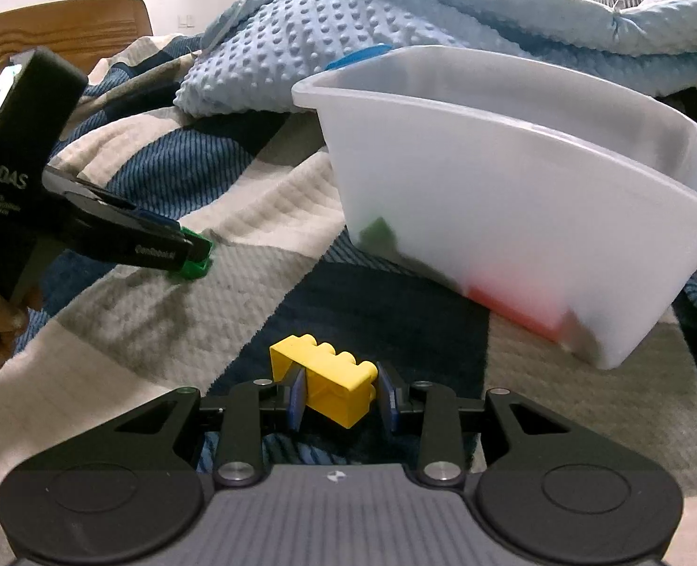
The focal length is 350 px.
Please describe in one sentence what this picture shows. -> A gripper holds a yellow toy brick above a patterned blanket, while a second gripper at the left holds a green piece and a translucent white bin stands at the right.
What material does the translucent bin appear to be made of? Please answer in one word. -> Plastic
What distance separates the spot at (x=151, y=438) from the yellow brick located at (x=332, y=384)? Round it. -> 7cm
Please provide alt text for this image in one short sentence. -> Two grippers hold toy bricks over a blanket beside a storage bin.
